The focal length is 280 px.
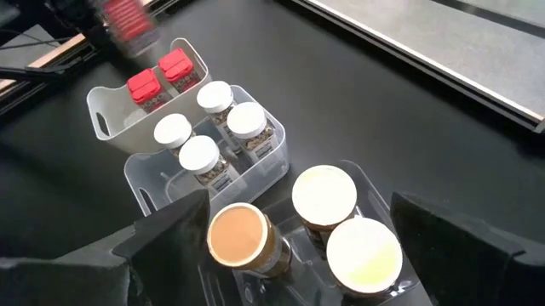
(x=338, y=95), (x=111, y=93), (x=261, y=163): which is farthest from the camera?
(x=111, y=93)

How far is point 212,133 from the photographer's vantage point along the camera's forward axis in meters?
0.428

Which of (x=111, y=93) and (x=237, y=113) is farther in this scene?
(x=111, y=93)

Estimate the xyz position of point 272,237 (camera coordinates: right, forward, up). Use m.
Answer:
(-0.002, 0.257, -0.078)

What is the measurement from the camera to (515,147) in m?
0.340

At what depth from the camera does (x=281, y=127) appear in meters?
0.335

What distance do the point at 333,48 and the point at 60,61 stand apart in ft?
2.215

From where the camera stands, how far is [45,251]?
426mm

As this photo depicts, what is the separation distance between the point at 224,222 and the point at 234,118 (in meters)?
0.124

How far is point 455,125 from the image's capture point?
372 millimetres

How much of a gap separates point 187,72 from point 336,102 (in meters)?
0.241

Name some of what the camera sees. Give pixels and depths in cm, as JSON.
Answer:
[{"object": "tan-lidded jars", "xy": [324, 195], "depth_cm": 24.6}]

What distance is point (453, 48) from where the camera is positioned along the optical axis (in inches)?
59.00

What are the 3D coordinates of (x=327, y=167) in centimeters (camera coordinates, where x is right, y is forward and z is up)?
(4.9, 25.8, -1.3)

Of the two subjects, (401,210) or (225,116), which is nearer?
(401,210)

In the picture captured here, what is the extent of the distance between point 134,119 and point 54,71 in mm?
288

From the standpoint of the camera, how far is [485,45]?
145.6 cm

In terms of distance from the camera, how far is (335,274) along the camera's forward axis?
0.209 metres
